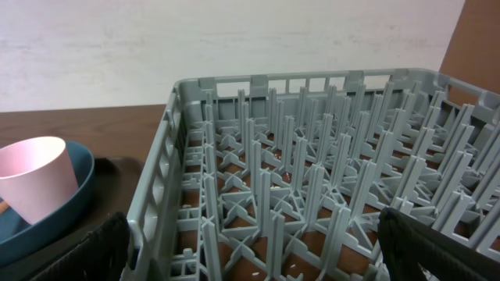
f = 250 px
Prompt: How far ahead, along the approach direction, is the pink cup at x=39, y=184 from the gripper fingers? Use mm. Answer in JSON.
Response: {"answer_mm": 138}

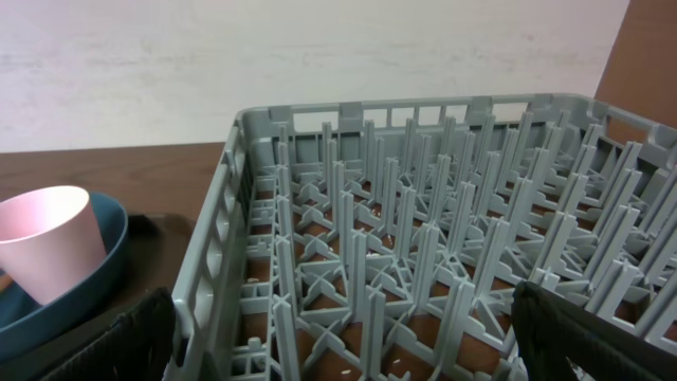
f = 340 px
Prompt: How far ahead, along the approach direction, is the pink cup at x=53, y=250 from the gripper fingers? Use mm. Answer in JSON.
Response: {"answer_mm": 138}

